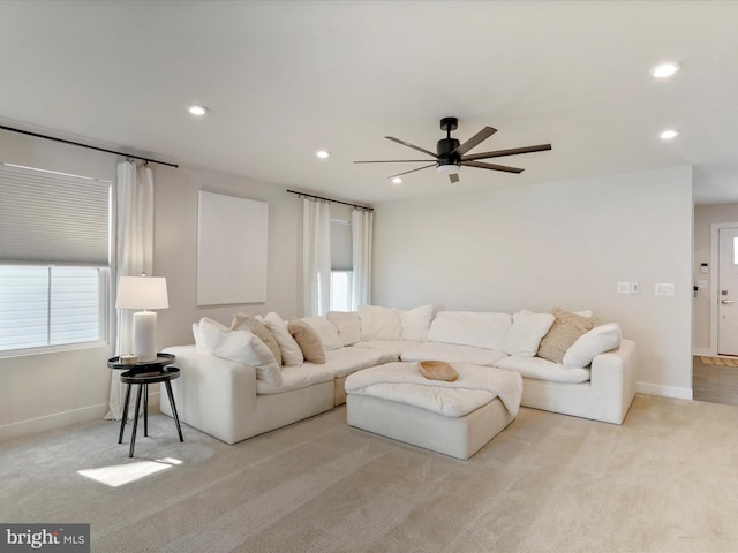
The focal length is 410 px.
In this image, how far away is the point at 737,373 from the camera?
18.3ft

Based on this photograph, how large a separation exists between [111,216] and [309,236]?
7.95ft

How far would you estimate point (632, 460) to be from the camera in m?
2.90

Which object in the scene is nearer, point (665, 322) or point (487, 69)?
point (487, 69)

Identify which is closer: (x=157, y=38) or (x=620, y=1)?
(x=620, y=1)

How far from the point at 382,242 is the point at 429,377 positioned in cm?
373

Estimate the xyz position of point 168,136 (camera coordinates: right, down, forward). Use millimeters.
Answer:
(-1738, -1217, 3555)

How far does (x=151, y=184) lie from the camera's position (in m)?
4.03

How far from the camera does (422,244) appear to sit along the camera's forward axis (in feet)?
20.7

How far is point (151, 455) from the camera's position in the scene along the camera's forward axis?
294 centimetres

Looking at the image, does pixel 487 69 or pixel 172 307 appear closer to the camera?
pixel 487 69

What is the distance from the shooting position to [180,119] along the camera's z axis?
3.16 m

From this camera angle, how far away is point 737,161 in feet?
13.6

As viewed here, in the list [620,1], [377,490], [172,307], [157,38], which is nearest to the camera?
[620,1]

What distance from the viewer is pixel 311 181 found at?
5.20 m

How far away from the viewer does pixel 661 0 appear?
1.75m

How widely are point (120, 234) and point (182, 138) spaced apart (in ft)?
3.58

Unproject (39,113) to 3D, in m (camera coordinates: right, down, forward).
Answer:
(-2.44, -1.21, 3.04)

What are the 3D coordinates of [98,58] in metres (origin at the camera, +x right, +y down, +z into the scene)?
(-1.50, -1.21, 2.27)

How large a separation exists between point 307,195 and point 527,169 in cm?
284

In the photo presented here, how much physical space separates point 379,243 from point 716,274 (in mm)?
5504

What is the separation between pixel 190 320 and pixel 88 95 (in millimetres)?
2432

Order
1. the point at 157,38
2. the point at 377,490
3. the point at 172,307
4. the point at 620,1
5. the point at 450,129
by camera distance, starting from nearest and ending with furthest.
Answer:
the point at 620,1 → the point at 157,38 → the point at 377,490 → the point at 450,129 → the point at 172,307
